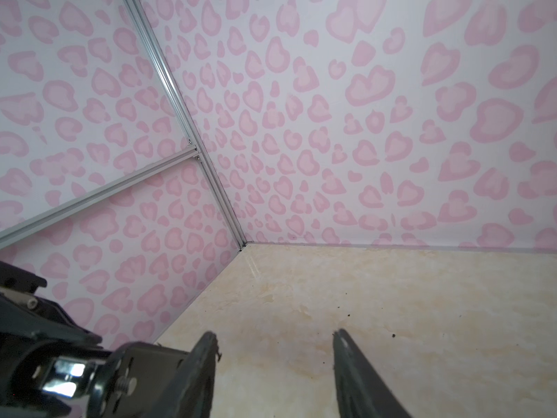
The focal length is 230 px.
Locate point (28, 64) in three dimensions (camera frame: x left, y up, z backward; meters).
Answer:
(0.594, 0.321, -0.538)

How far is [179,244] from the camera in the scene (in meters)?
0.800

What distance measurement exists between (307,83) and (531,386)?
0.617 m

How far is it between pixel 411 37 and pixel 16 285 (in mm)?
625

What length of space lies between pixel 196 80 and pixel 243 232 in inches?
21.56

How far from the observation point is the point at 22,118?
1.727ft

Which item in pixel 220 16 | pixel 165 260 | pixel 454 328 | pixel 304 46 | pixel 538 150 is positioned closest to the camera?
pixel 454 328

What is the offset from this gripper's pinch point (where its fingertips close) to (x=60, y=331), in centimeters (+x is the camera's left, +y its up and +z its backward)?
(12.3, -1.6, -3.8)

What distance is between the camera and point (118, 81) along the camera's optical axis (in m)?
0.686

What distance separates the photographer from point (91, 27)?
63.8 centimetres

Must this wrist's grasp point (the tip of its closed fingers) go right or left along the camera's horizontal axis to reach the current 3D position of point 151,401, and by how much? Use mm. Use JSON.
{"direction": "left", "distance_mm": 64}

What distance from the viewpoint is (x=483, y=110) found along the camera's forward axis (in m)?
0.431

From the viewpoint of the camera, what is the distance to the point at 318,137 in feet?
2.038

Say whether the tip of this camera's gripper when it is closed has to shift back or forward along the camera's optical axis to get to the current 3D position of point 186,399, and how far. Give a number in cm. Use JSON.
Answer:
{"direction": "back", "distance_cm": 3.2}

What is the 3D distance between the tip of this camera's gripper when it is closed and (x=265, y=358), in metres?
0.445

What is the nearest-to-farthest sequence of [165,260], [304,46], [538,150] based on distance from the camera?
[538,150]
[304,46]
[165,260]

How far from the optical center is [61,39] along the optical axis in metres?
0.589

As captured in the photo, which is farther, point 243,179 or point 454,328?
point 243,179

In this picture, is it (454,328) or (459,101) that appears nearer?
(454,328)

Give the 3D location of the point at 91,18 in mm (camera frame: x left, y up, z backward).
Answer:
(524, 500, -641)

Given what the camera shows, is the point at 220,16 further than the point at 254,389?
Yes

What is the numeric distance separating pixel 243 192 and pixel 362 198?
429 millimetres

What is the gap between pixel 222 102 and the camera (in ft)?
2.411

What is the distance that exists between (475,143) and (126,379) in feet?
1.976

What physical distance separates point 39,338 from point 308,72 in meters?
0.608

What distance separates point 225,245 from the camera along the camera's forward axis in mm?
952

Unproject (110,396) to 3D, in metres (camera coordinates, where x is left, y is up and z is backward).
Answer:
(0.077, -0.080, -0.104)
